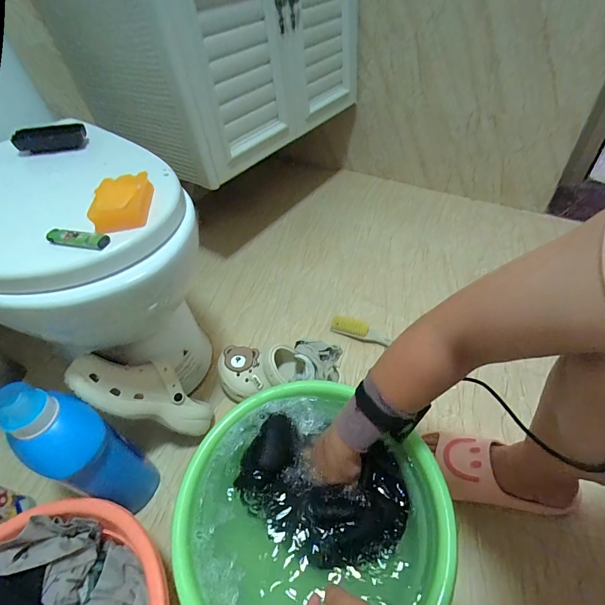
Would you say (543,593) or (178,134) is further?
(178,134)

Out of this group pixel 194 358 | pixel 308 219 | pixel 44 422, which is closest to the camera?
pixel 44 422

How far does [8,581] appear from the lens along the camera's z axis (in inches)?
17.27

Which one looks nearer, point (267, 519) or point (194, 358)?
point (267, 519)

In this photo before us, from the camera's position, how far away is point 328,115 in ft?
3.439

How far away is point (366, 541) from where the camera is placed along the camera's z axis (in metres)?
0.446

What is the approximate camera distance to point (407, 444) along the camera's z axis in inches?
20.11

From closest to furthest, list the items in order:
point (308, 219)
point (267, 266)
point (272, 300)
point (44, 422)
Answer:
point (44, 422), point (272, 300), point (267, 266), point (308, 219)

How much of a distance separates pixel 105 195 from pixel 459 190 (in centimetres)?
108.3

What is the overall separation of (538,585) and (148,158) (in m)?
0.870

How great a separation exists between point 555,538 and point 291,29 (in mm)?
1128

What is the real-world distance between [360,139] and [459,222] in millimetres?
452

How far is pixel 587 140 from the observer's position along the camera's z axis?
979 mm

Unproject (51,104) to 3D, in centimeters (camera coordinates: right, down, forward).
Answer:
(-65.6, -51.6, 89.4)

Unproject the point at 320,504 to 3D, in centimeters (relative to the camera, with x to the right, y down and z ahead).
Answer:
(2.5, 28.4, 47.7)

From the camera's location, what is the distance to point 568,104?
861 mm

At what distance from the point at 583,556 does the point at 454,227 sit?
801 mm

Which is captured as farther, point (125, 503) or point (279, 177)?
point (279, 177)

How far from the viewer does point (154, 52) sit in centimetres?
62.9

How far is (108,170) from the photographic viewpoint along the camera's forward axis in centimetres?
56.3

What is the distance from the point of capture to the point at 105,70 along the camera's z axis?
0.746 meters

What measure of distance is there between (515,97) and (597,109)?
0.761 feet

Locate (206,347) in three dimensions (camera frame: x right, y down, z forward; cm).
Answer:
(-22.7, 10.7, 80.7)
